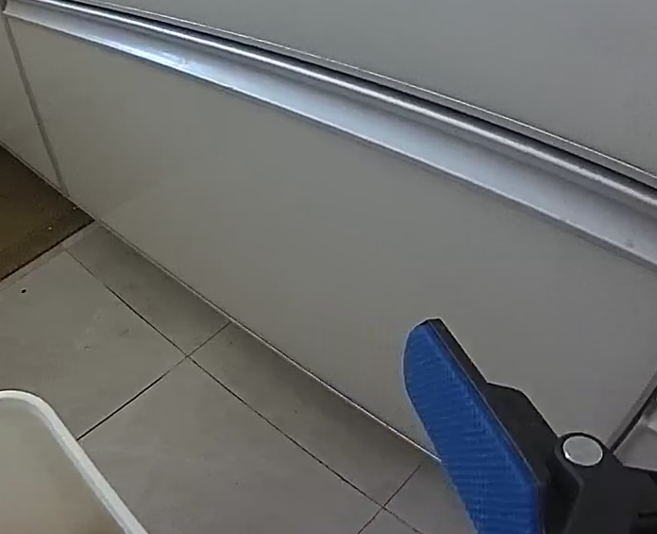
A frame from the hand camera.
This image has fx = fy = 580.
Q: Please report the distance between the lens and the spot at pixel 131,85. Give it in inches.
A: ~18.8 inches
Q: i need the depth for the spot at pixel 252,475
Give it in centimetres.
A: ~59.0 centimetres
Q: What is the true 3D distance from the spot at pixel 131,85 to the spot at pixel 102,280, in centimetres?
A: ~39.2 centimetres
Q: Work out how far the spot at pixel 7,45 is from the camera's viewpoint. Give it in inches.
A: ~24.6 inches
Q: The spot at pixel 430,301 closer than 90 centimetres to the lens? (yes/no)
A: Yes
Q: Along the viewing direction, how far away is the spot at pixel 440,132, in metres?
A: ~0.305 metres
